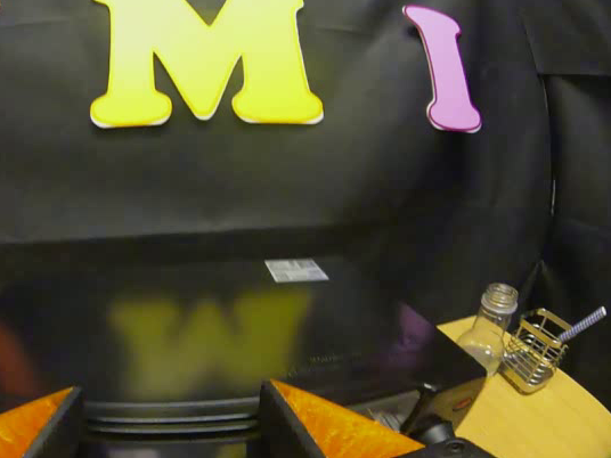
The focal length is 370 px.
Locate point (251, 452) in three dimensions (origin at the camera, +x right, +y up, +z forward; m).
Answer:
(-0.014, -0.105, 0.125)

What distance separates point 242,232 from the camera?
498 mm

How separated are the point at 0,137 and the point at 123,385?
43.4 centimetres

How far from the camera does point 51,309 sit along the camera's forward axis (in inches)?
7.44

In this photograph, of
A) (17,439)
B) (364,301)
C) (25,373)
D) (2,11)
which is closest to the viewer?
(17,439)

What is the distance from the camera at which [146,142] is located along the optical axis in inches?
16.90

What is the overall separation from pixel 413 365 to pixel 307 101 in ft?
1.47

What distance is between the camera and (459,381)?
0.16 m

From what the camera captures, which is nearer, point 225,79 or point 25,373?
point 25,373

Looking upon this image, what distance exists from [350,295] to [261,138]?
320 mm

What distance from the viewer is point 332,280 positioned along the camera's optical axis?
0.28m

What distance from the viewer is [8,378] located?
0.380 feet

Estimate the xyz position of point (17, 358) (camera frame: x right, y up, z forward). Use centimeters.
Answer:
(-14.2, -7.8, 13.2)

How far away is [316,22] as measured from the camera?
51.1 cm

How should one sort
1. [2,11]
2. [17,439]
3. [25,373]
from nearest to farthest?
1. [17,439]
2. [25,373]
3. [2,11]

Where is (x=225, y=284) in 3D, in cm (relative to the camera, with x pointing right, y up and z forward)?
(-5.8, -4.6, 26.0)

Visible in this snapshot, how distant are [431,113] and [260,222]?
1.262 ft

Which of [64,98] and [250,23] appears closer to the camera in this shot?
[64,98]

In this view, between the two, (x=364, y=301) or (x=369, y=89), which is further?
(x=369, y=89)

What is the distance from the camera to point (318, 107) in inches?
20.55

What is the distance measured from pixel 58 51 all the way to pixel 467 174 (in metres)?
0.73

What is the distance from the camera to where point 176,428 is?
0.393 ft

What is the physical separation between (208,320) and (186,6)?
1.634 feet
